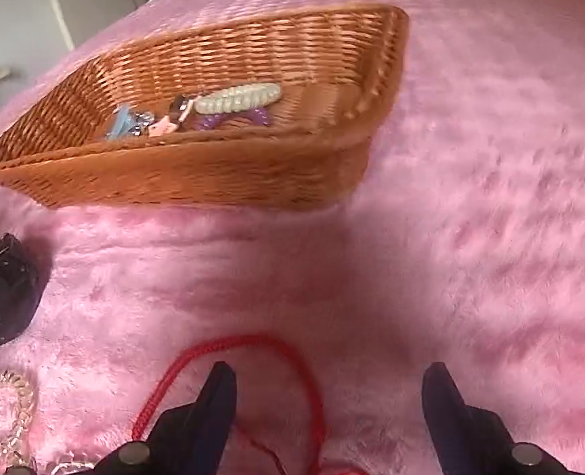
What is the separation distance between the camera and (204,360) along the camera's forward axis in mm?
161

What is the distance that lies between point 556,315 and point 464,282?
0.042m

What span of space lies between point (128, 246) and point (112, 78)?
0.219 metres

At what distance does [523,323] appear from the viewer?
14.1 cm

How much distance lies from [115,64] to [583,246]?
0.396 m

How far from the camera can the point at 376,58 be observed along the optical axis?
0.192 m

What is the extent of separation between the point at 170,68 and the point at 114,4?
263.3 centimetres

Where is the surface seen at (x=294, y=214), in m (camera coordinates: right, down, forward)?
(0.001, -0.012, 0.215)

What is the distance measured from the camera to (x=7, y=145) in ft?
0.874

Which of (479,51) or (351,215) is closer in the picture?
(351,215)

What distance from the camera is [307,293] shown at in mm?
175

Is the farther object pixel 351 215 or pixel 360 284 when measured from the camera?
pixel 351 215

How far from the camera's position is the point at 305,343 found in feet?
0.514

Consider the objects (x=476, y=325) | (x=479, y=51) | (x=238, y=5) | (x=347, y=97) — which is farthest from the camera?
(x=238, y=5)

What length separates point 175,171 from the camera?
0.201 metres

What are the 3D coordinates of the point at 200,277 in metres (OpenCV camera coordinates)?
(-0.044, 0.018, 0.195)

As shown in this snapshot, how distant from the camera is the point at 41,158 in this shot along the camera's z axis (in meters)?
0.207
